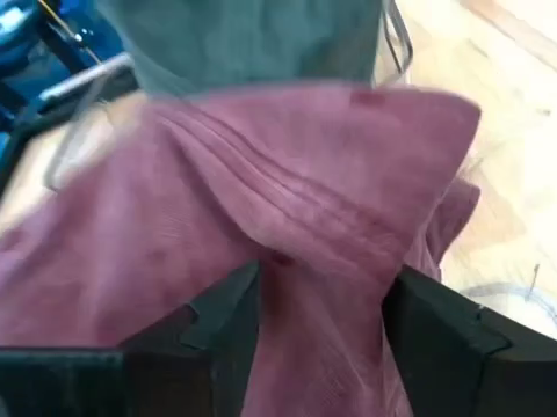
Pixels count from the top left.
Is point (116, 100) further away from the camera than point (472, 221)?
yes
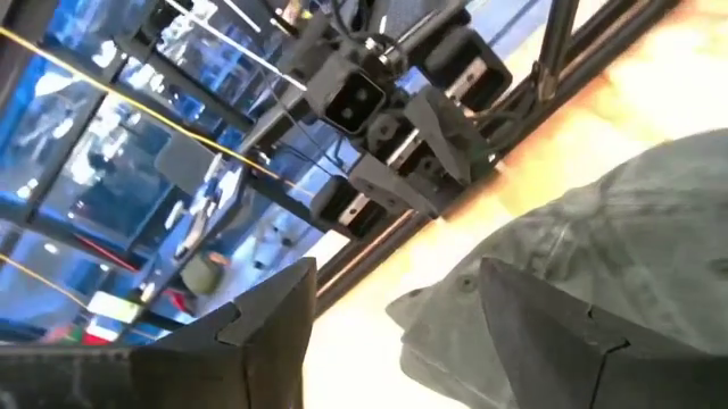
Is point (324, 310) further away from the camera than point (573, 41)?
yes
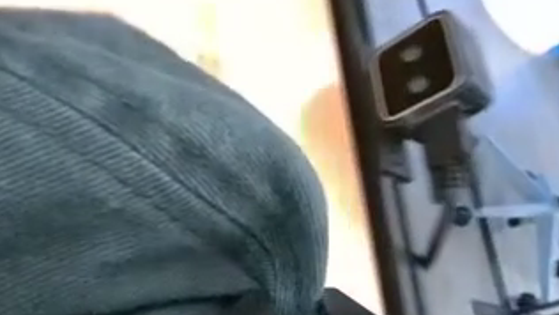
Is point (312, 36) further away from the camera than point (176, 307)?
yes
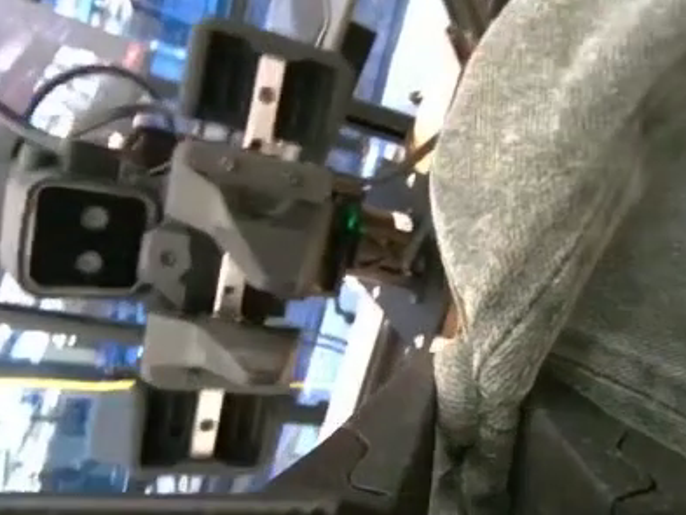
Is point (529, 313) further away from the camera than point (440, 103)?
no
